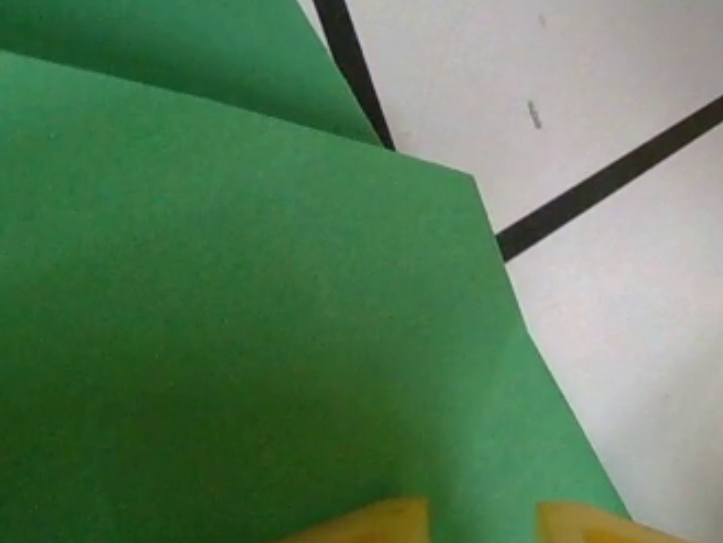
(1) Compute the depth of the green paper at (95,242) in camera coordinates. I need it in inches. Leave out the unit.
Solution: 2.8
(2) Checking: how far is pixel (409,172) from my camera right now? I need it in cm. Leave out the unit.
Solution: 8.7
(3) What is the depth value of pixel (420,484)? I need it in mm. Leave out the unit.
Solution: 93
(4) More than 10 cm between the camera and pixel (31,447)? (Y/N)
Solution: N.
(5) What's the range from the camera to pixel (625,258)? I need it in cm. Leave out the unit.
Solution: 12.2
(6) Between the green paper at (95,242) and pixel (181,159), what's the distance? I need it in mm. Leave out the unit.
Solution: 10
